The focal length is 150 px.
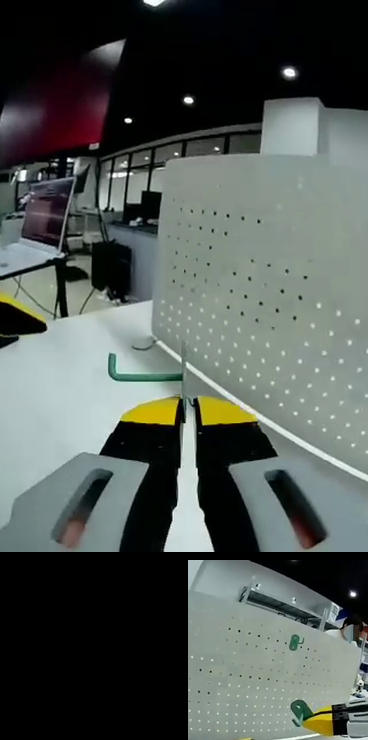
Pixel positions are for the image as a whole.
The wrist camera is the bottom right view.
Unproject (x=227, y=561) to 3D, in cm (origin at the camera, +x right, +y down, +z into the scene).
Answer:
(-109.4, -166.4, 244.7)

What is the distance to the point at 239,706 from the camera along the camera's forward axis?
0.370 metres

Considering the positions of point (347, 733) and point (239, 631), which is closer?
point (347, 733)

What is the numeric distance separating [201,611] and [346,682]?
1.763 feet

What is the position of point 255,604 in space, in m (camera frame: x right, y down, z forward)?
(-0.452, -0.854, 2.763)

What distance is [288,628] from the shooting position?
406 mm

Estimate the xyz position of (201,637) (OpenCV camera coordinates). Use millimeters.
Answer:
(-178, -34, 318)

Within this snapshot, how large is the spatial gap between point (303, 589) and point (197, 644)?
331.0cm

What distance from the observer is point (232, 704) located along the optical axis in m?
0.361

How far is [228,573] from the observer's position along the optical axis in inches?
98.41

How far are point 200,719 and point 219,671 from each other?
0.448 ft

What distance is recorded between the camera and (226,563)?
2.447m

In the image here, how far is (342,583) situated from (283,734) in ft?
11.794

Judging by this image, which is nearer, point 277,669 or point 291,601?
point 277,669

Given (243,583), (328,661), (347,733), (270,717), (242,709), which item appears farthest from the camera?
(243,583)

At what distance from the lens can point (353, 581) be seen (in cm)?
289.6

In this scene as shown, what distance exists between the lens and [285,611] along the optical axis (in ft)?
9.789

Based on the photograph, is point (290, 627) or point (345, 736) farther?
point (345, 736)

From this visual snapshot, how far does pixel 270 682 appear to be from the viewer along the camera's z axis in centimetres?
40.1

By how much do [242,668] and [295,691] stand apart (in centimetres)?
17.6

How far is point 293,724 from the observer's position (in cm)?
44.6

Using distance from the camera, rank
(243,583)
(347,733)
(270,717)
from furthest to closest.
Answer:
(243,583) → (270,717) → (347,733)

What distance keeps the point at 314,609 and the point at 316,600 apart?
275 mm
